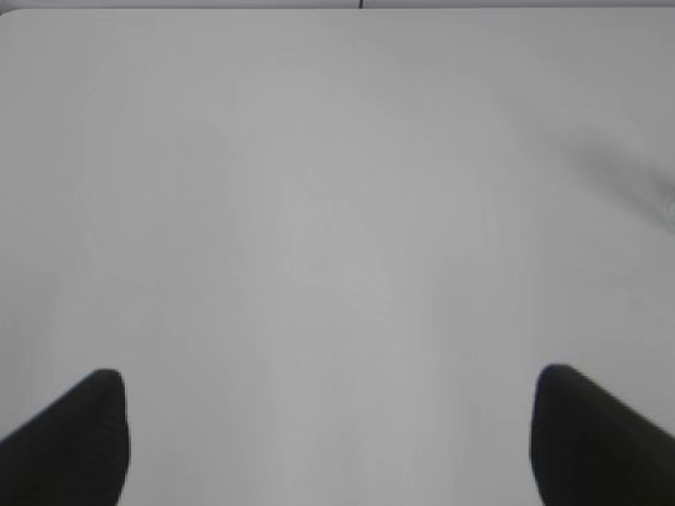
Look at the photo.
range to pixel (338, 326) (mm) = 422
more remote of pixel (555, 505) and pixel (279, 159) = pixel (279, 159)
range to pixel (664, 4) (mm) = 708
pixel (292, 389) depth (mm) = 391
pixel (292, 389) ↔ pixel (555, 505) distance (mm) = 298
